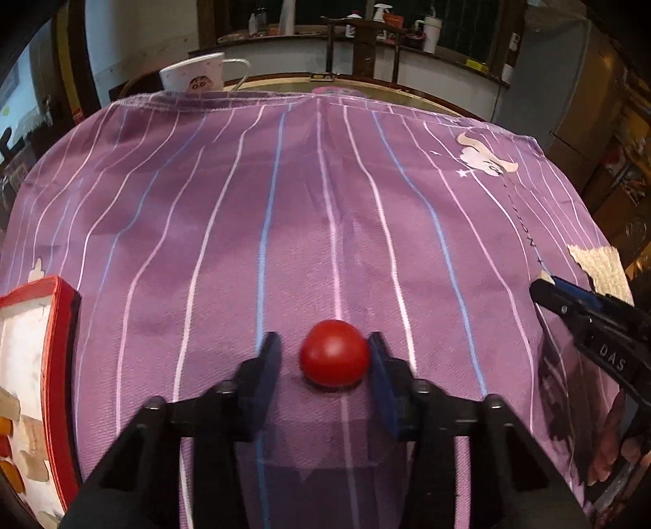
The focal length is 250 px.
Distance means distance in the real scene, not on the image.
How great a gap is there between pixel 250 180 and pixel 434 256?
162 mm

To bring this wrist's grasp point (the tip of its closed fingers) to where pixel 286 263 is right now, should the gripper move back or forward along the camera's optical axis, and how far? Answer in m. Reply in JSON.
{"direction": "forward", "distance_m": 0.020}

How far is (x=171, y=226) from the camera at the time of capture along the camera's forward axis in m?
0.167

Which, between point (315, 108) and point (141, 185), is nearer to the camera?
point (141, 185)

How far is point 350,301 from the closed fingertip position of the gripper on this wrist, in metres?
0.026

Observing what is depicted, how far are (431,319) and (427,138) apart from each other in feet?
0.877

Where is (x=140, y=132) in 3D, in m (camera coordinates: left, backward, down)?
(0.267, -0.245, -0.204)

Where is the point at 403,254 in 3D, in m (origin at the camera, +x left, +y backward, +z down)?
(-0.053, -0.162, -0.013)

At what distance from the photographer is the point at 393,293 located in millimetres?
146

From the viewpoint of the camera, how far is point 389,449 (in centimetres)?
9.8

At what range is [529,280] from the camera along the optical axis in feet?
0.517

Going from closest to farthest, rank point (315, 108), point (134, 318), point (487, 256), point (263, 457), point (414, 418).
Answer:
point (414, 418) < point (263, 457) < point (134, 318) < point (487, 256) < point (315, 108)

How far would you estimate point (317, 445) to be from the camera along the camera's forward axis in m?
0.099

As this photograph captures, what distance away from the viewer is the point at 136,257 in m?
0.147

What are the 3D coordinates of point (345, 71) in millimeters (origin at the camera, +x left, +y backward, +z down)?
(-111, -1012, -1077)

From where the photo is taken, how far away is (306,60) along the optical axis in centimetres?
98.8

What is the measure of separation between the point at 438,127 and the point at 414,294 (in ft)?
1.052

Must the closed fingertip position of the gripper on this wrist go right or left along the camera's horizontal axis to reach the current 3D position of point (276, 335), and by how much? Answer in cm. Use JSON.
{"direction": "left", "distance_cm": 2.3}

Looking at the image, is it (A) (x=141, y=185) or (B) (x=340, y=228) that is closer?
(B) (x=340, y=228)

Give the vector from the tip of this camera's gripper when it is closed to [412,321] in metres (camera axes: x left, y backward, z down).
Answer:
(-0.052, -0.007, -0.007)

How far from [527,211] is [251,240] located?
0.296m

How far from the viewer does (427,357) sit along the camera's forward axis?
126 millimetres

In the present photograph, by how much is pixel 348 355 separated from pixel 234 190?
16.0 cm

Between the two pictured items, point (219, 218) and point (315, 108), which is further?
point (315, 108)

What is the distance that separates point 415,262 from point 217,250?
0.131 metres

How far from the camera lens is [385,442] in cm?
10.0

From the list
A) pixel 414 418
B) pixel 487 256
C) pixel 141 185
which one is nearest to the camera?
pixel 414 418
